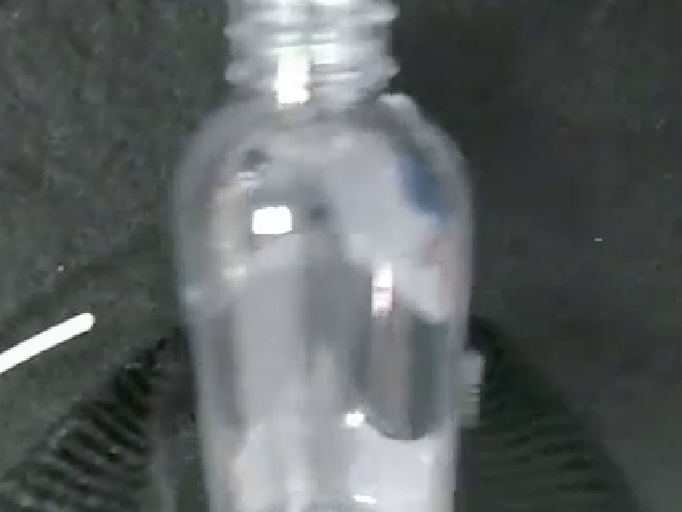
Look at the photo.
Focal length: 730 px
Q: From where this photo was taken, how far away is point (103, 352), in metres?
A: 0.156 m
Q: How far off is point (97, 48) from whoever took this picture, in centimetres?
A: 12.9 cm
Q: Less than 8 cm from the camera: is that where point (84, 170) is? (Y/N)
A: N
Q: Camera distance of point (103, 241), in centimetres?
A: 14.5 cm
